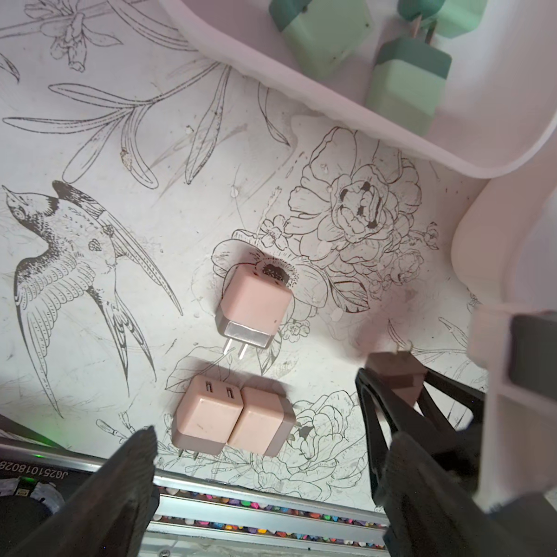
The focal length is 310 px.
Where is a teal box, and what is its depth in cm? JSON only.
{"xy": [410, 72], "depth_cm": 18.8}
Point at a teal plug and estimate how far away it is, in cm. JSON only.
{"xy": [323, 28], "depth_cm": 16.9}
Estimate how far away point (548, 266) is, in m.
0.314
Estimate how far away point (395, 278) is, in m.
0.270
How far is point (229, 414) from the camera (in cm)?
23.5
